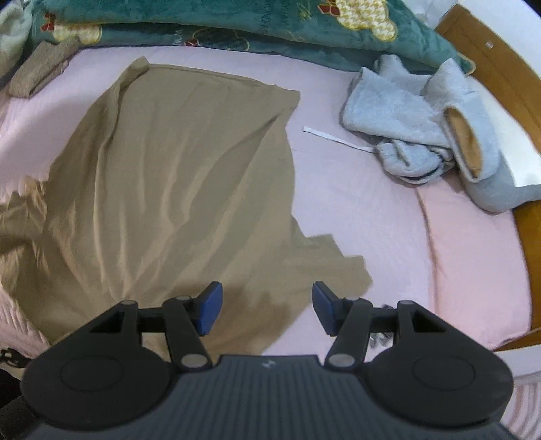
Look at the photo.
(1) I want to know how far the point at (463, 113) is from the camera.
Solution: 34.8 centimeters.
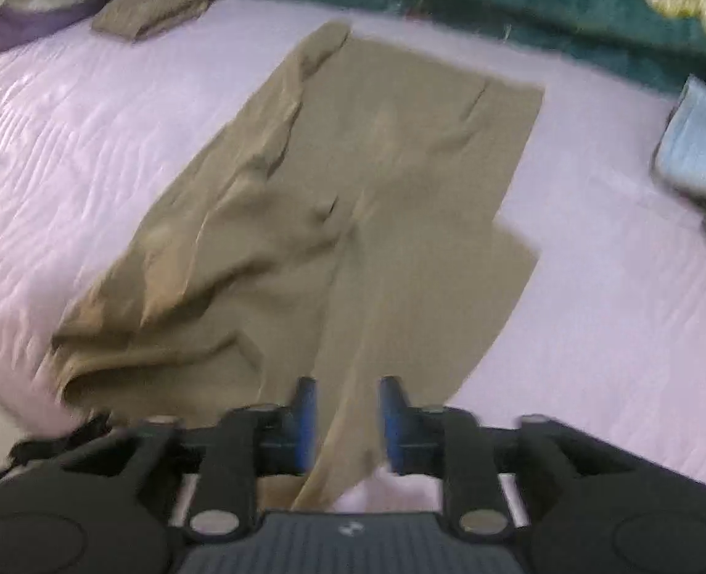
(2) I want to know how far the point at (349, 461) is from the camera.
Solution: 29.9 centimeters.
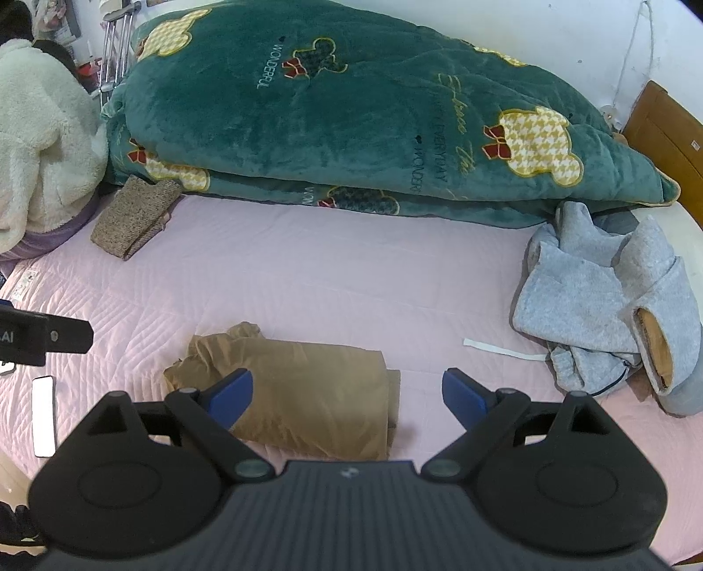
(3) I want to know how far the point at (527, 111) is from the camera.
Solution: 55.8 centimeters.
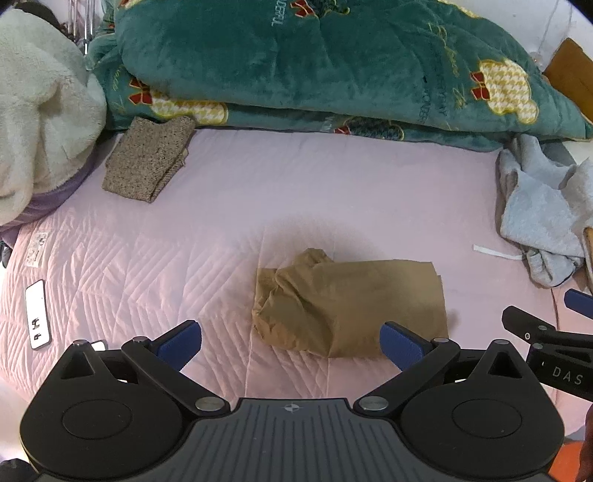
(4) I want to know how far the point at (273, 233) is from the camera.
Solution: 53.8 centimeters.
